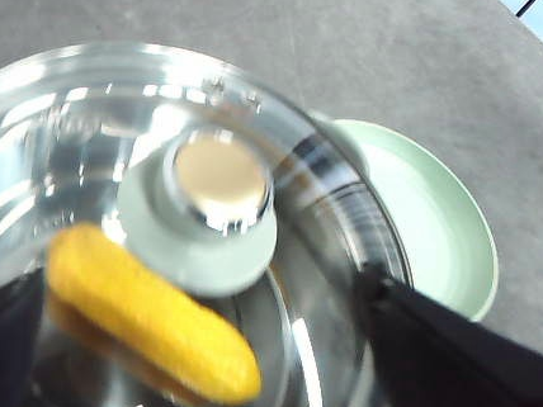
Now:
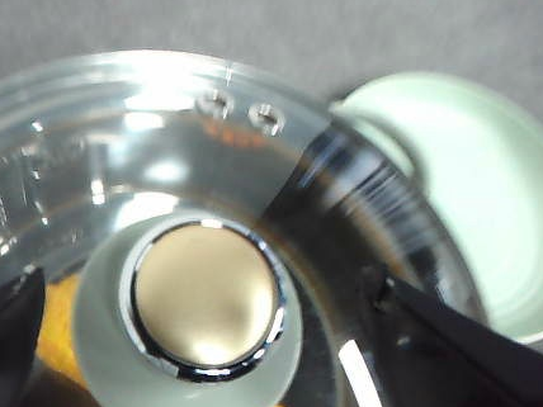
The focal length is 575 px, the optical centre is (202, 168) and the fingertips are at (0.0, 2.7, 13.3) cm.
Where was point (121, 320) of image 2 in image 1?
[162, 193]
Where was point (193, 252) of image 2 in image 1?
[211, 154]
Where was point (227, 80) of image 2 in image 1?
[224, 76]
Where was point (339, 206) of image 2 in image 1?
[312, 206]
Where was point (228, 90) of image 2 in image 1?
[226, 79]
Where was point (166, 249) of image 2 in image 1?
[193, 149]
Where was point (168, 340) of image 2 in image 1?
[197, 200]
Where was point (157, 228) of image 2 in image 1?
[182, 140]
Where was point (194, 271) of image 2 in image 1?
[213, 165]
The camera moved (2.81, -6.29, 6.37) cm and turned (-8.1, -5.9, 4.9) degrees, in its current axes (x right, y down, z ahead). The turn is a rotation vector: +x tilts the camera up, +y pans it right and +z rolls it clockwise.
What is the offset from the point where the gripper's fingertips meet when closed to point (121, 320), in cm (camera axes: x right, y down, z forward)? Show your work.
Match in image 1: (162, 193)
Lens distortion: small
Without the rotation = (162, 193) rotated by (8.1, 5.9, -4.9) degrees = (220, 112)
Shift in y = 112 - 320 = -208 px
Pixels from centre = 112 - 168 = -56 px
Depth = (focal length * move down - pixels from centre * move ahead) / shift = (575 * (-6.29) - (-56) * 6.37) / (-208) = (-3616.75 - (-356.72)) / (-208) = -3260.03 / (-208) = 15.7 cm
Right of the camera = (x - centre x) * depth / focal length = (121 - 202) * 15.7 / 575 = -2.2 cm
Down from the camera = (y - centre y) * depth / focal length = (320 - 168) * 15.7 / 575 = 4.2 cm
From the fingertips = (right, down, depth) - fingertips = (-2.2, 4.2, 15.7) - (0.0, 2.7, 13.3) = (-2.2, 1.5, 2.4) cm
Would closing now pinch that exact spot? no
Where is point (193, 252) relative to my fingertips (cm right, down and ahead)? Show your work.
Match in image 1: (211, 154)
Lens distortion: small
Without the rotation = (211, 154) rotated by (8.1, 5.9, -4.9) degrees = (266, 68)
Shift in y = 68 - 252 = -184 px
Pixels from centre = 68 - 168 = -100 px
Depth = (focal length * move down - pixels from centre * move ahead) / shift = (575 * (-6.29) - (-100) * 6.37) / (-184) = (-3616.75 - (-637)) / (-184) = -2979.75 / (-184) = 16.2 cm
Right of the camera = (x - centre x) * depth / focal length = (193 - 202) * 16.2 / 575 = -0.3 cm
Down from the camera = (y - centre y) * depth / focal length = (252 - 168) * 16.2 / 575 = 2.4 cm
From the fingertips = (right, down, depth) - fingertips = (-0.3, 2.4, 16.2) - (0.0, 2.7, 13.3) = (-0.3, -0.3, 2.9) cm
Would closing now pinch that exact spot? no
